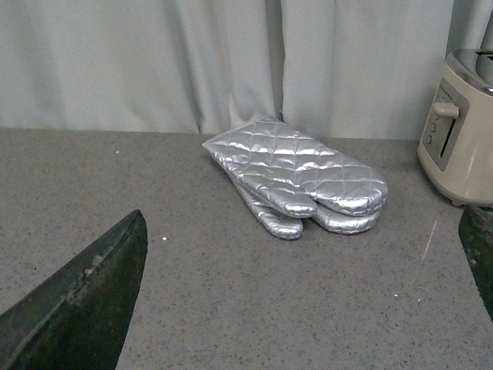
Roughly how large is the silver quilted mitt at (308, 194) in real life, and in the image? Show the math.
Physical span ≈ 28.2 cm
Edges: (206, 141), (371, 227)
Span in pixels = √((371 - 206)² + (227 - 141)²) = 186 px
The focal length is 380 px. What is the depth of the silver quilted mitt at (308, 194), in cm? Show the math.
Distance from the camera = focal length × physical span / span in pixels = 380 × 28.2 / 186 = 57.6 cm
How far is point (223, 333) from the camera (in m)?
0.367
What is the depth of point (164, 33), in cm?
58.8
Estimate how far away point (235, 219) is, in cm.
50.9
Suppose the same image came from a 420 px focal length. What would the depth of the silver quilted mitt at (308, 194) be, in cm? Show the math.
Distance from the camera = focal length × physical span / span in pixels = 420 × 28.2 / 186 = 63.7 cm
